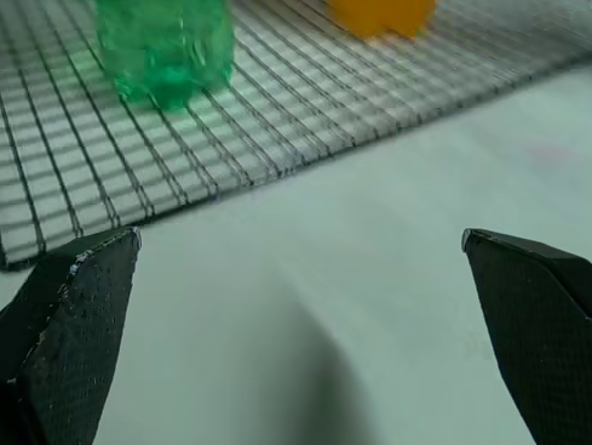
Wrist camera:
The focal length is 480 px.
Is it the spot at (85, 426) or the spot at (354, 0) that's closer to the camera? the spot at (85, 426)
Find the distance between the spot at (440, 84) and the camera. roughly 243mm
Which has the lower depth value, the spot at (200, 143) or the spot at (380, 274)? the spot at (380, 274)
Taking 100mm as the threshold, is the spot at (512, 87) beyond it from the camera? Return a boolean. true
